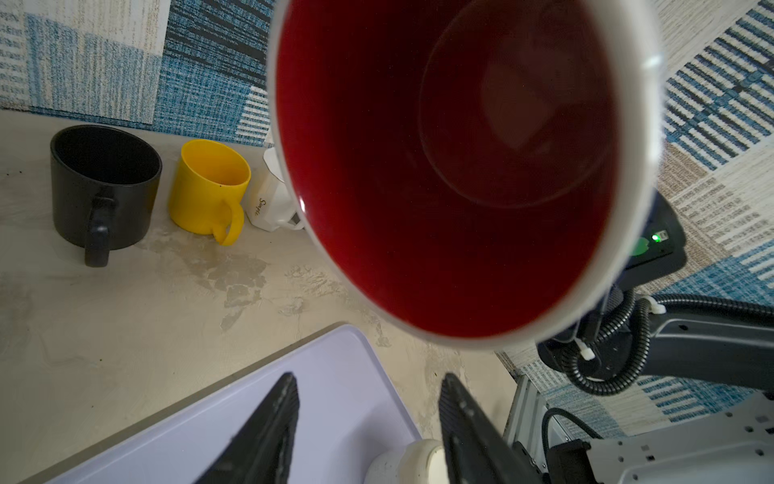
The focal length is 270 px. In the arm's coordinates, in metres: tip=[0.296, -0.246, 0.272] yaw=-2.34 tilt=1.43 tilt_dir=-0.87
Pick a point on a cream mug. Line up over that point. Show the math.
Cream mug: pixel (416, 457)
Where the gripper would land: below the image
Offset right in the image ≈ 0.173 m
Offset up in the image ≈ 0.050 m
Image right, in the arm's axes = (cos(yaw), sin(yaw)) = (cos(-2.34), sin(-2.34)) = (-0.696, -0.718)
Image up, in the arm's axes = (-sin(yaw), cos(yaw)) = (0.718, -0.696)
Move = offset right × image right + offset up × image up = 0.173 × (-0.696, -0.718) + 0.050 × (0.718, -0.696) = (-0.085, -0.159) m
Goal = tip + move = (0.296, -0.246) + (-0.085, -0.159) = (0.211, -0.405) m
Distance to move = √((-0.085)² + (-0.159)²) = 0.180 m
Lined up before the move (within 0.02 m)? 0.180 ≥ 0.02, so no
